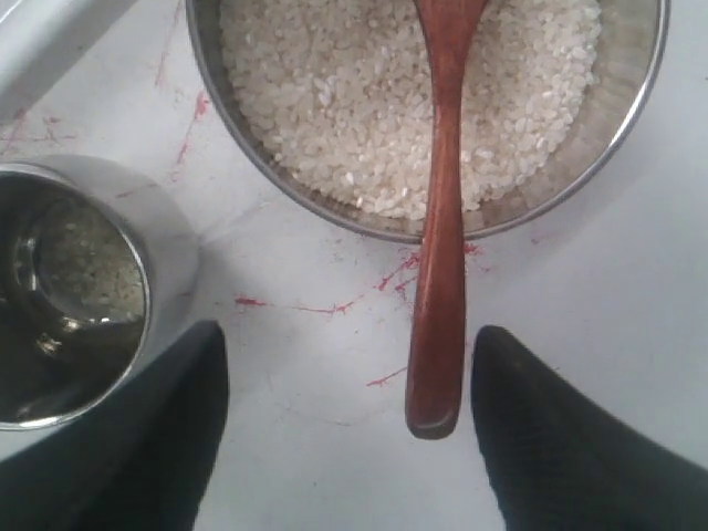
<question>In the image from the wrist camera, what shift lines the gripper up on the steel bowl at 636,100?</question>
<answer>79mm to the right; 56mm up</answer>
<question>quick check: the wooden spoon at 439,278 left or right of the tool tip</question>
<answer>right</answer>
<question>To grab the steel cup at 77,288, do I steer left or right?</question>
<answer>left</answer>
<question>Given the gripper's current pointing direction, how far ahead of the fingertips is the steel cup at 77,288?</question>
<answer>85mm</answer>
